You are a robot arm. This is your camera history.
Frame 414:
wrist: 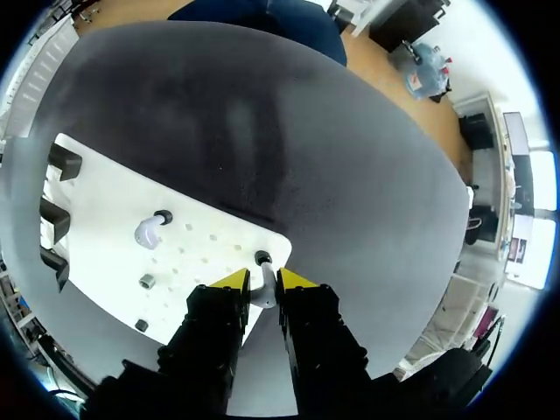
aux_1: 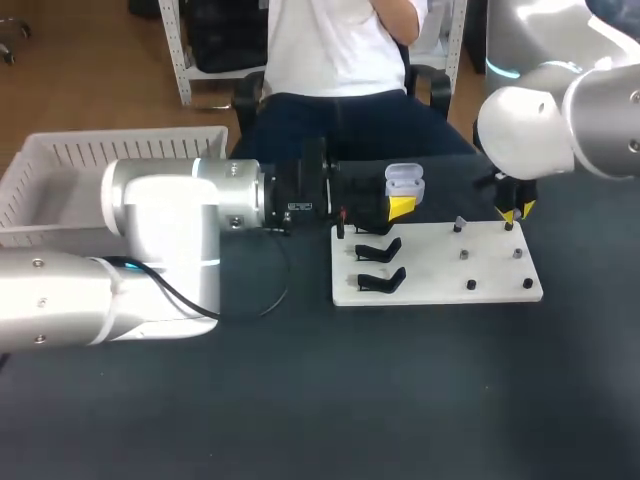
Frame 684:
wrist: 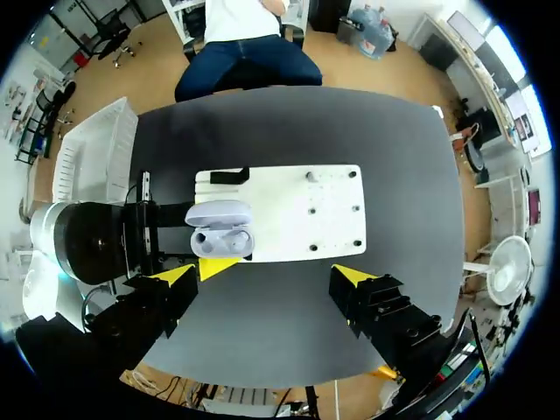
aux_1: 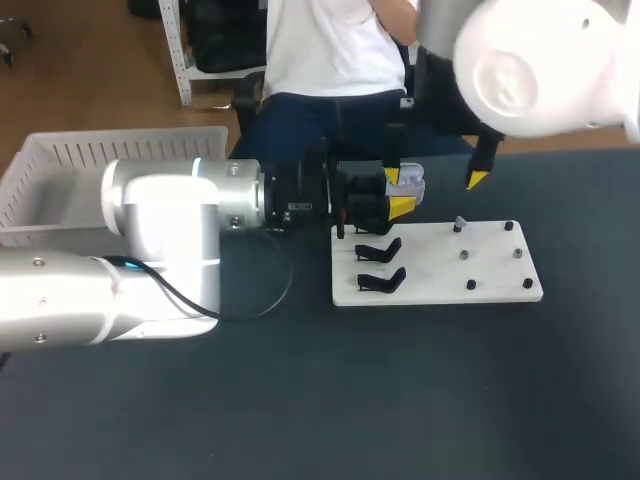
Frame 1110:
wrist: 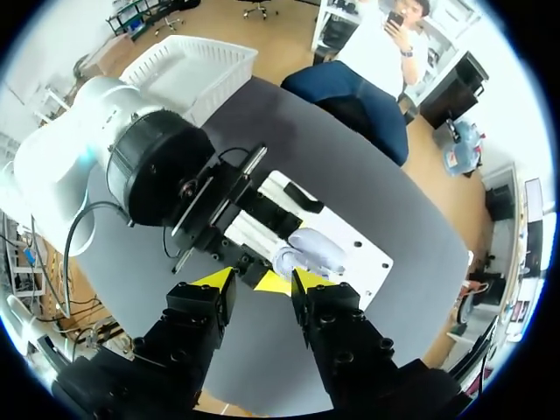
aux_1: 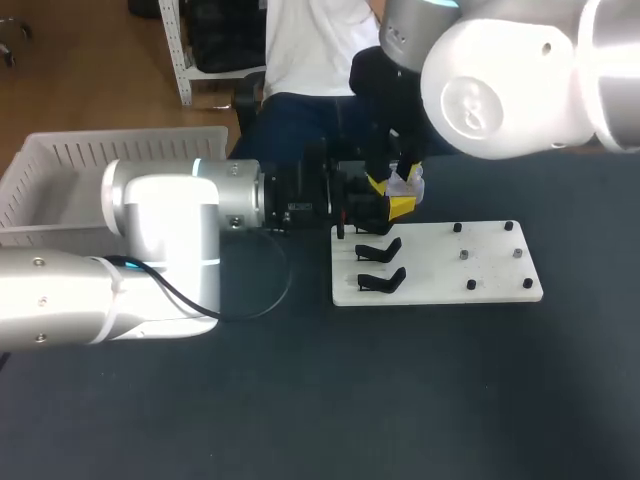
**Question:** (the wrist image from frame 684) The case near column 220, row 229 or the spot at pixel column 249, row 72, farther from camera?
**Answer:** spot at pixel column 249, row 72

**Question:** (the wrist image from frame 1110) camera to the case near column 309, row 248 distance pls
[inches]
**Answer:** 4.9

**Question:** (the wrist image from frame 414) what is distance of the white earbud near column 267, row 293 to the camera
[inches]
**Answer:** 4.0

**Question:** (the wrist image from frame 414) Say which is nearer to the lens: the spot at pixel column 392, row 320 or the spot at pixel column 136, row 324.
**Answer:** spot at pixel column 136, row 324

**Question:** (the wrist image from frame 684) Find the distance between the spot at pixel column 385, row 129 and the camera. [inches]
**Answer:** 12.8

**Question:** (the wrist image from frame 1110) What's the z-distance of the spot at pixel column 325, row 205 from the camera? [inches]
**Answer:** 12.7

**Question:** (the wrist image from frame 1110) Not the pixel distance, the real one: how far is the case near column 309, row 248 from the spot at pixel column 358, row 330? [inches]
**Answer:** 2.7

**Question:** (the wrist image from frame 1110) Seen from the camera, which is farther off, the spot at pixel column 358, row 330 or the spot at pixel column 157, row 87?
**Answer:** spot at pixel column 157, row 87

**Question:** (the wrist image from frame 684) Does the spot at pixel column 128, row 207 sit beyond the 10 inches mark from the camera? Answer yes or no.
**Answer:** no

